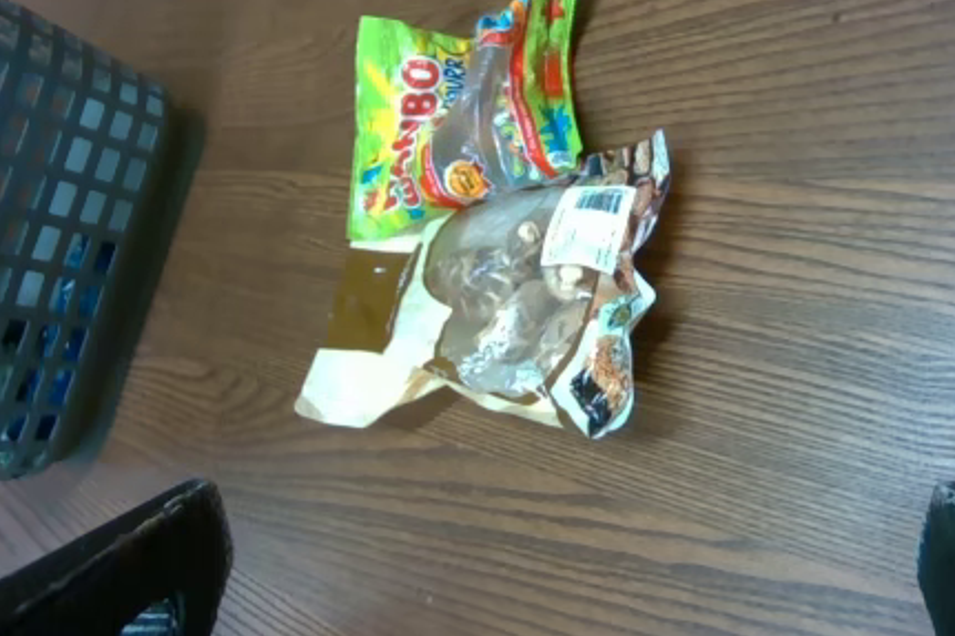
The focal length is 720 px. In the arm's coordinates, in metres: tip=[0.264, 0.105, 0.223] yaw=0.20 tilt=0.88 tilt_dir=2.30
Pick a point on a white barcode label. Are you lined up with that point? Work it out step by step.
White barcode label: pixel (588, 227)
Spot straight below the gripper: (874, 491)
Gap right in the picture ≈ -0.115 m
Gap up in the picture ≈ 0.122 m
Picture right, in the arm's axes = (cos(yaw), sin(yaw)) = (cos(0.20), sin(0.20)) = (0.980, 0.199)
Picture up, in the arm's axes = (-sin(yaw), cos(yaw)) = (-0.199, 0.980)
Move = gap right × picture right + gap up × picture up = -0.115 × (0.980, 0.199) + 0.122 × (-0.199, 0.980) = (-0.137, 0.097) m
Target = tip + move = (0.264, 0.105) + (-0.137, 0.097) = (0.127, 0.202) m
Length of the move = √((-0.137)² + 0.097²) = 0.168 m
Lined up (within 0.02 m)? 0.168 ≥ 0.02, so no
